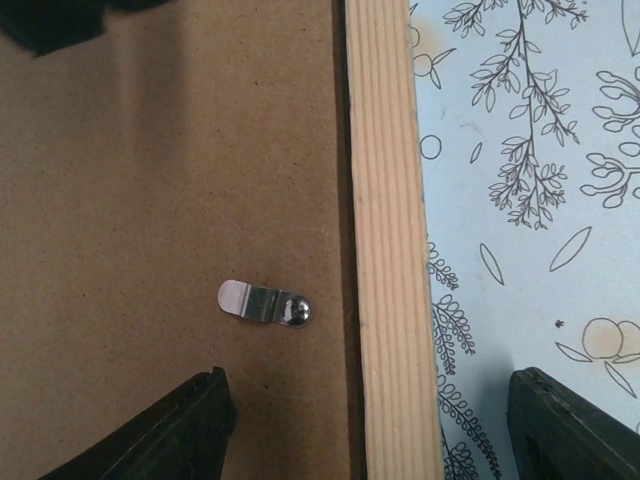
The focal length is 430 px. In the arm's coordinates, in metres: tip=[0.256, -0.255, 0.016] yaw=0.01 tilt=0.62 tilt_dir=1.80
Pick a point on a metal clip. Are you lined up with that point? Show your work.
Metal clip: at (265, 305)
Spot straight below the gripper: (368, 395)
Gap right in the image ≈ -0.022 m
Gap up in the image ≈ 0.019 m
Image right, in the arm's axes = (cos(yaw), sin(yaw)) = (cos(0.01), sin(0.01)) = (1.000, 0.010)
Image up, in the arm's axes = (-sin(yaw), cos(yaw)) = (-0.010, 1.000)
Move = gap right × image right + gap up × image up = -0.022 × (1.000, 0.010) + 0.019 × (-0.010, 1.000) = (-0.022, 0.019) m
Target = tip + move = (0.256, -0.255) + (-0.022, 0.019) = (0.234, -0.236) m
Length of the move = √((-0.022)² + 0.019²) = 0.029 m
Lined up (within 0.02 m)? 0.029 ≥ 0.02, so no
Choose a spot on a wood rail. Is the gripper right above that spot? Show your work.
Wood rail: at (390, 251)
Spot straight below the gripper: (368, 395)
Gap right in the image ≈ 0.006 m
Gap up in the image ≈ 0.031 m
Image right, in the arm's axes = (cos(yaw), sin(yaw)) = (cos(0.01), sin(0.01)) = (1.000, 0.010)
Image up, in the arm's axes = (-sin(yaw), cos(yaw)) = (-0.010, 1.000)
Move = gap right × image right + gap up × image up = 0.006 × (1.000, 0.010) + 0.031 × (-0.010, 1.000) = (0.006, 0.031) m
Target = tip + move = (0.256, -0.255) + (0.006, 0.031) = (0.262, -0.224) m
Length of the move = √(0.006² + 0.031²) = 0.032 m
Lined up (within 0.02 m)? 0.032 ≥ 0.02, so no
